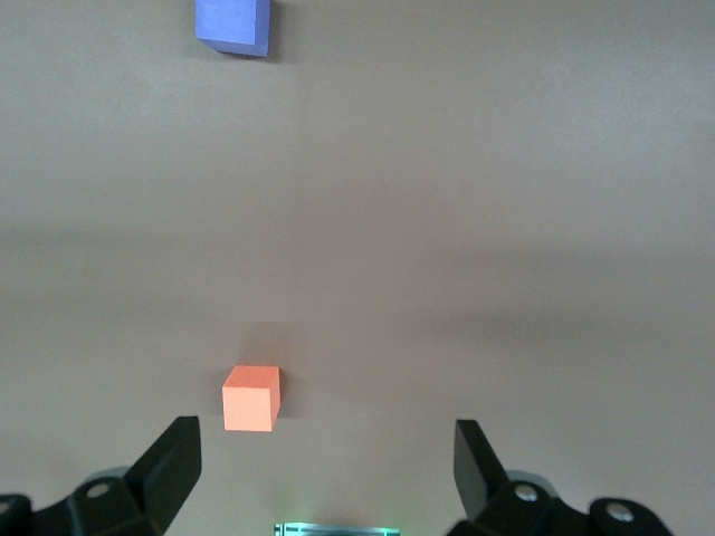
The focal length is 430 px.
Operator: Which is nearer to bumping into the bottom border of the picture: the blue block located at [231, 27] or the orange block located at [251, 388]?
Robot: the orange block
Operator: To separate the orange block located at [251, 388] from the gripper, is it good advice to move the orange block located at [251, 388] toward the camera image's right?
Robot: no
Operator: Which direction, right or left, do you sweep the blue block located at [231, 27] to get it farther from the gripper, as the camera sees it?
Robot: left
